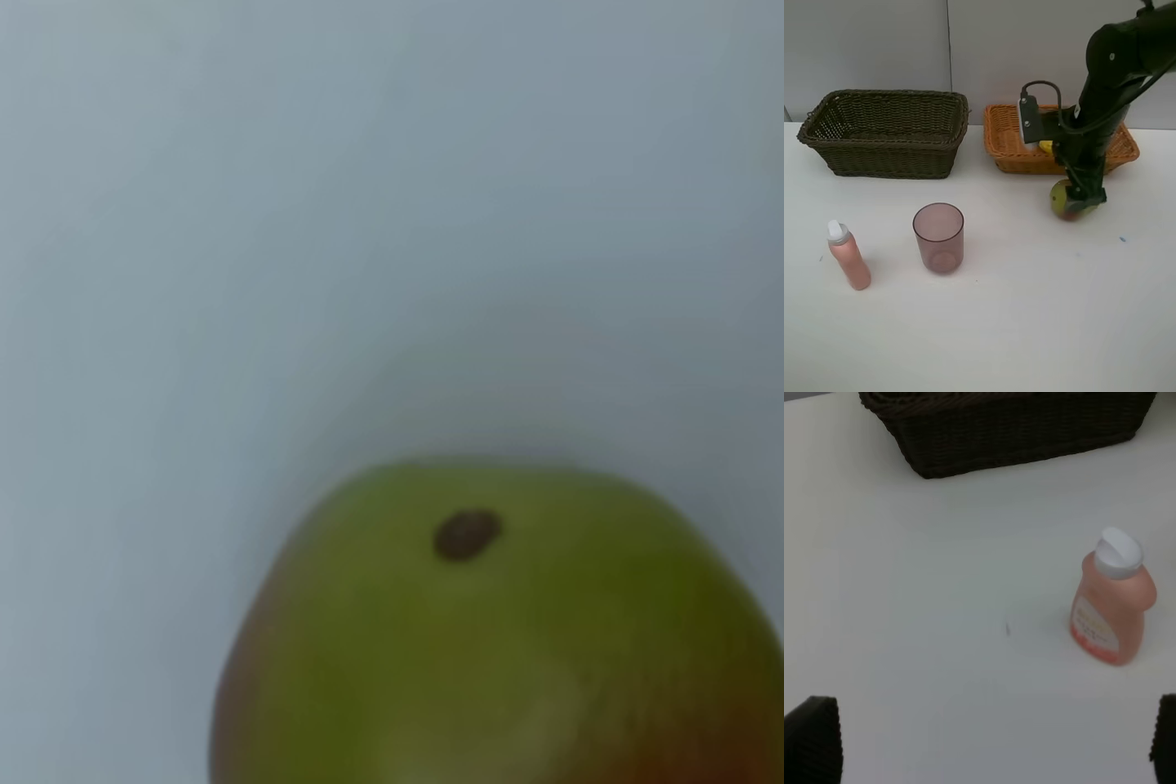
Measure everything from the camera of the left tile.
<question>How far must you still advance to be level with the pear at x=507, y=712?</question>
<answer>1.9 cm.</answer>
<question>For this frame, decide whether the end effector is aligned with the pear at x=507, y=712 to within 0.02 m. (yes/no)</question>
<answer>Yes.</answer>
